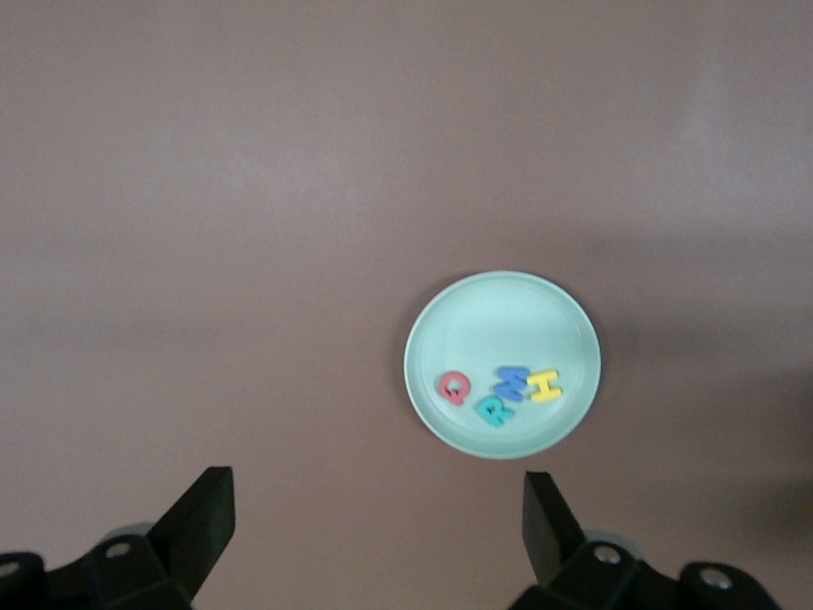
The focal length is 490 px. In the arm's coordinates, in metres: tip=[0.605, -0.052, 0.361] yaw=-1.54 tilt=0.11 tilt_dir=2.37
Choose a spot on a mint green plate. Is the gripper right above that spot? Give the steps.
Mint green plate: pixel (498, 318)
Where the gripper would land: (427, 315)
Gap right in the image ≈ 0.073 m
Gap up in the image ≈ -0.006 m
Image right, in the arm's axes = (cos(yaw), sin(yaw)) = (cos(-1.54), sin(-1.54)) = (0.031, -1.000)
Image up, in the arm's axes = (-sin(yaw), cos(yaw)) = (1.000, 0.031)
Move = gap right * image right + gap up * image up = 0.073 * (0.031, -1.000) + (-0.006) * (1.000, 0.031) = (-0.004, -0.073) m
New position = tip + move = (0.605, -0.052) + (-0.004, -0.073) = (0.601, -0.125) m
Length of the move = sqrt((-0.004)^2 + (-0.073)^2) = 0.073 m
Lined up (within 0.02 m)? 0.073 >= 0.02, so no
